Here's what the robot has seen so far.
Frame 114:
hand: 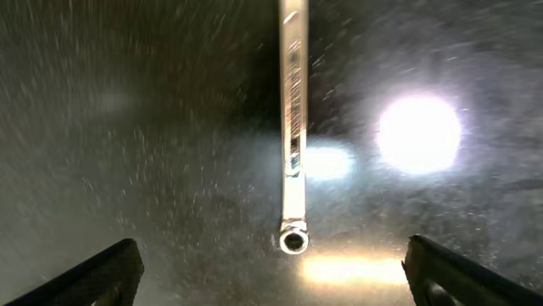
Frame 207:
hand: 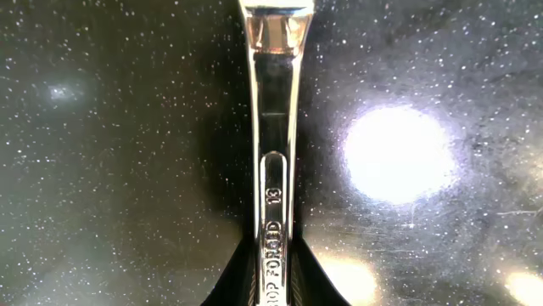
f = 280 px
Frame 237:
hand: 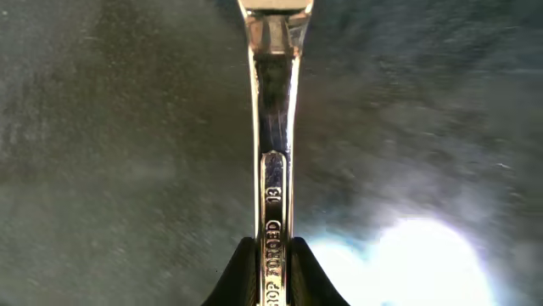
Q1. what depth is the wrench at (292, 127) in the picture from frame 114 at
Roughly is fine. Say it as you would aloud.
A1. fifteen centimetres

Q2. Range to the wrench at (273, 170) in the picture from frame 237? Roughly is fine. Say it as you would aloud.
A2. eight centimetres

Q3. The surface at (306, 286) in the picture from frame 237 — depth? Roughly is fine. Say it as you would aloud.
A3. six centimetres

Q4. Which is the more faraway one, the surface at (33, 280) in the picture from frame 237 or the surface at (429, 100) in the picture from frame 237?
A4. the surface at (33, 280) in the picture from frame 237

